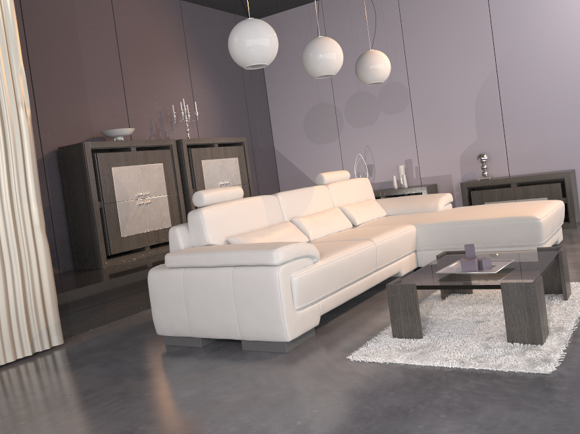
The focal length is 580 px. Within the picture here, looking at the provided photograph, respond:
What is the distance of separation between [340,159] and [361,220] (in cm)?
274

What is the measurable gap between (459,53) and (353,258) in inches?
152

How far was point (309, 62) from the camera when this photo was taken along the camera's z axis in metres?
4.12

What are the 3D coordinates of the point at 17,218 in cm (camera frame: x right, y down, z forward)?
(-163, 1, 352)

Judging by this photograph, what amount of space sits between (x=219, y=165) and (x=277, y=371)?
3832mm

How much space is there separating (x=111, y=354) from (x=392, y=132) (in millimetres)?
4557

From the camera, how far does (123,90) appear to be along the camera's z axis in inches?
226

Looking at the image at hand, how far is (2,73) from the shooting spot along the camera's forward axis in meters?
3.47

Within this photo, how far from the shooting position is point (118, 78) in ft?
18.7

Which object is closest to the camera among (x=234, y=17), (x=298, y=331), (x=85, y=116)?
(x=298, y=331)

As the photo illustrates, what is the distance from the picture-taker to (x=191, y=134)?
6.51 meters

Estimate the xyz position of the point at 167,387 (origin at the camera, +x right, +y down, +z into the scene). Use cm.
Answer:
(-56, 77, 268)

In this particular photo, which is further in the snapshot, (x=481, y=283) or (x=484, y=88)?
(x=484, y=88)

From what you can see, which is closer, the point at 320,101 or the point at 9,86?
the point at 9,86

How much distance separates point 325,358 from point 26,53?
12.4 ft

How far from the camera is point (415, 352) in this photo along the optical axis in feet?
8.66

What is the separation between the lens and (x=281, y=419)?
7.10 ft

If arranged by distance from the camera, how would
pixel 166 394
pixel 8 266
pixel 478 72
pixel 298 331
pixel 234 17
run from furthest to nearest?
pixel 234 17
pixel 478 72
pixel 8 266
pixel 298 331
pixel 166 394

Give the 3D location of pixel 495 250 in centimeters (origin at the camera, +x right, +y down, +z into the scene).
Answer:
(144, 23, 407)

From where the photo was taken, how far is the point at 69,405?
262cm

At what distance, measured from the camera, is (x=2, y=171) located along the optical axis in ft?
11.3

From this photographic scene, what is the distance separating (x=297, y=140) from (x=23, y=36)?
3.66 m
